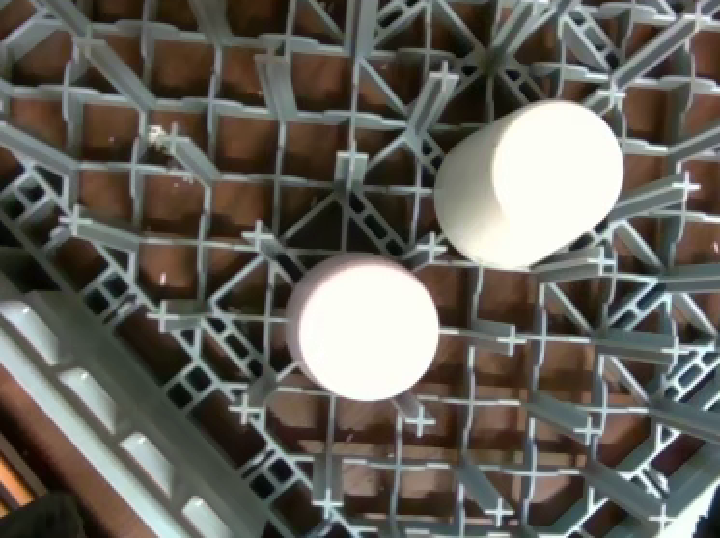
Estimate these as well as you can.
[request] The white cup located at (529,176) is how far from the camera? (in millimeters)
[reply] about 258 millimeters
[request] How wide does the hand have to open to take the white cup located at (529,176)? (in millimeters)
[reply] about 60 millimeters
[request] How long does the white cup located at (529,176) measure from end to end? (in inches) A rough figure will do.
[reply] about 4 inches
